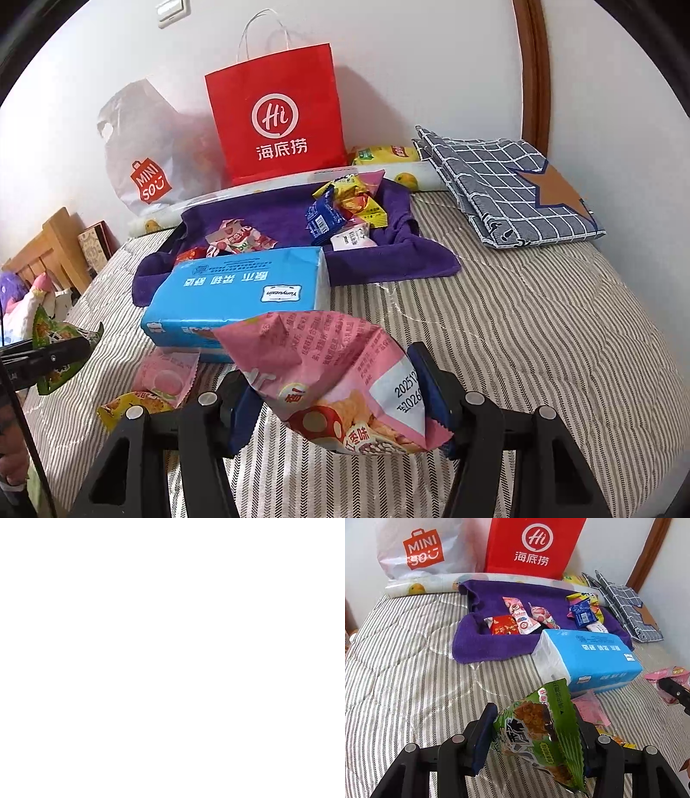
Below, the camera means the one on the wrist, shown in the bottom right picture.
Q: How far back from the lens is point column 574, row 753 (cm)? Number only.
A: 6.4
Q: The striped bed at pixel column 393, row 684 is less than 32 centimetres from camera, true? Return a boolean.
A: True
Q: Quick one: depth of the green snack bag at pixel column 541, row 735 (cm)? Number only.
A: 7.5
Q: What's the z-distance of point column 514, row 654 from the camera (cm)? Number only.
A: 23.7
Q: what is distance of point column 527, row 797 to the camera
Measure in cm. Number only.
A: 11.9
